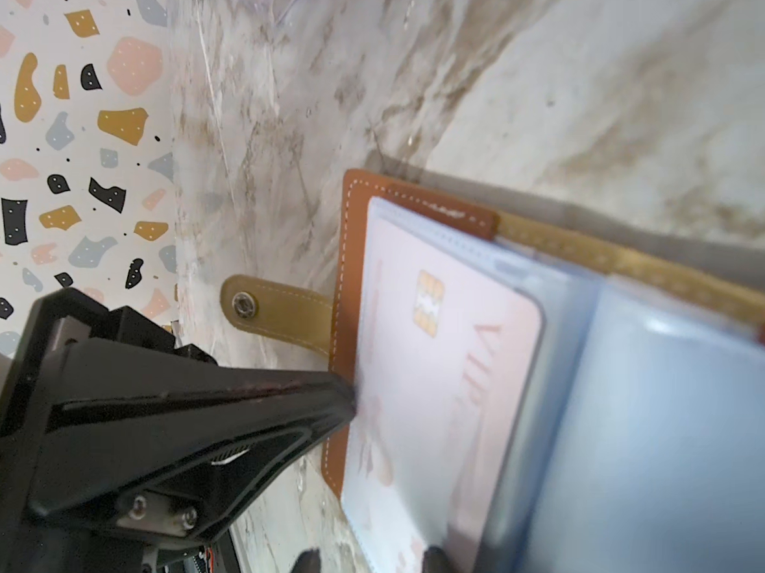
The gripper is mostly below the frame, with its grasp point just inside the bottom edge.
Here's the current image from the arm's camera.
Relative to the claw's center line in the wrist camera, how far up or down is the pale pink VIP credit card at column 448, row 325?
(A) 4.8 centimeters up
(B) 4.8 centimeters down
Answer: (A) 4.8 centimeters up
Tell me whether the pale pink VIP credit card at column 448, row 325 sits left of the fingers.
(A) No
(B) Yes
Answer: (A) No
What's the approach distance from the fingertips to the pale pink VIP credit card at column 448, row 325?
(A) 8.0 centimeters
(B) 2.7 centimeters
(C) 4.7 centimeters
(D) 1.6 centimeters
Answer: (D) 1.6 centimeters
